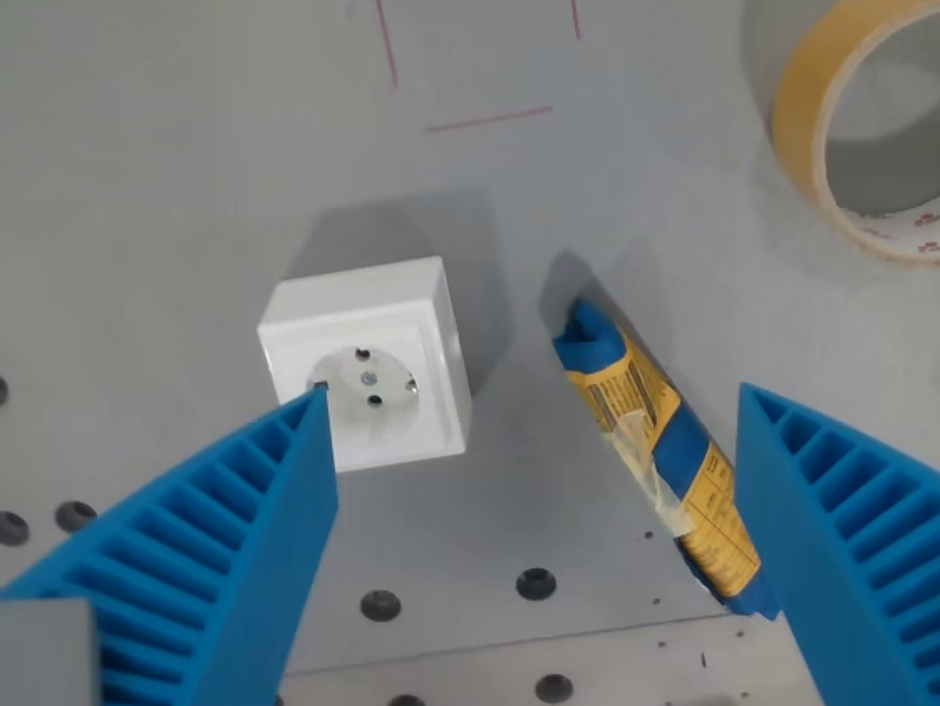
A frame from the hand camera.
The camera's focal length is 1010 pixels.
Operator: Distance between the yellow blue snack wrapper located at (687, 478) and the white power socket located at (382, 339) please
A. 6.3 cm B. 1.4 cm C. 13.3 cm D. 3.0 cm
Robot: C
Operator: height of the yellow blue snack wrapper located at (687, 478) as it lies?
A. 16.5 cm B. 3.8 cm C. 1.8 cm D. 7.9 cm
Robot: B
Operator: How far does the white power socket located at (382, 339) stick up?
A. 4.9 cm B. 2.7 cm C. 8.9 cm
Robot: A
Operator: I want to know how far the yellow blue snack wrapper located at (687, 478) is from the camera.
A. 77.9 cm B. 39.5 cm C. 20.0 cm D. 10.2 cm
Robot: B
